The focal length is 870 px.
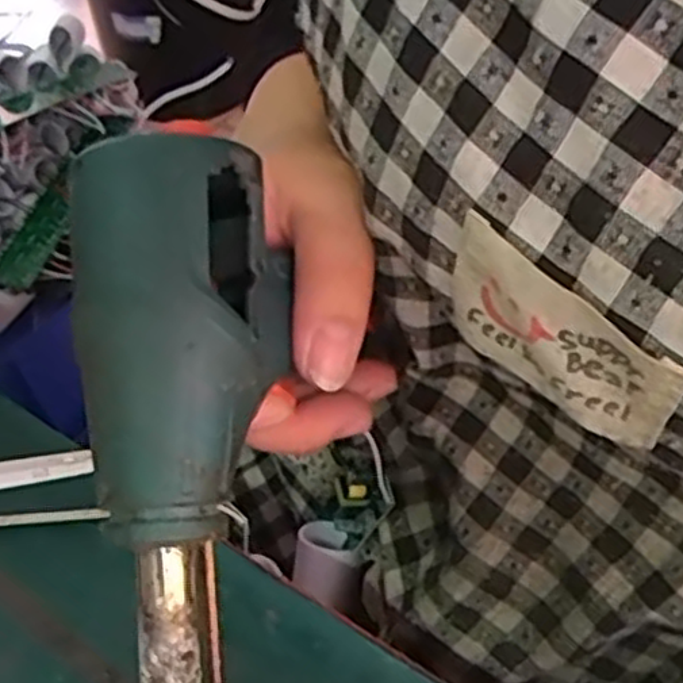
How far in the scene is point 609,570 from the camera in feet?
0.853

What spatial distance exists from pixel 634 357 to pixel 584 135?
0.046 meters

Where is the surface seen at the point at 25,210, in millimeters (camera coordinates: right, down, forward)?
(-256, -105, 705)

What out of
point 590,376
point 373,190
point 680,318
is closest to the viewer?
point 680,318

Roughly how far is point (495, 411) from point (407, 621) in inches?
3.25

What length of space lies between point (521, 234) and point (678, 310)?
0.038 m

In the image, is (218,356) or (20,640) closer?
(218,356)

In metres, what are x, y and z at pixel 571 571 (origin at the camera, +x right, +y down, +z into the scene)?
(0.071, 0.071, 0.268)

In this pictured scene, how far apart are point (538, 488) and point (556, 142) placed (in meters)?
0.125

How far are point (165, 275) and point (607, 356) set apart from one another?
9.5cm

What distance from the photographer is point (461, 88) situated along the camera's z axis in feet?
0.659

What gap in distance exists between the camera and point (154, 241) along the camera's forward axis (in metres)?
0.177

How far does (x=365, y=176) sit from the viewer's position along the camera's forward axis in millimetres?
225

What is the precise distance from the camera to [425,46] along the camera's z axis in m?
0.207

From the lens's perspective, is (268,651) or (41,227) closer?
(268,651)

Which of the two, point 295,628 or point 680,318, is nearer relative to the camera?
point 680,318

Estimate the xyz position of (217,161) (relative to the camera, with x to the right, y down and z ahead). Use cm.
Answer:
(-2.6, -3.7, 18.5)

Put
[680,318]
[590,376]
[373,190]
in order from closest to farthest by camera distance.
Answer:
[680,318] → [590,376] → [373,190]

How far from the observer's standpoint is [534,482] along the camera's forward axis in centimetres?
27.6

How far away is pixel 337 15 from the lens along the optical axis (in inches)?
9.16

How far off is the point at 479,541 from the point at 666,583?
56mm

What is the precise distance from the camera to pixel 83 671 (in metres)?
0.228

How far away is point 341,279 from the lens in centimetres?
22.7
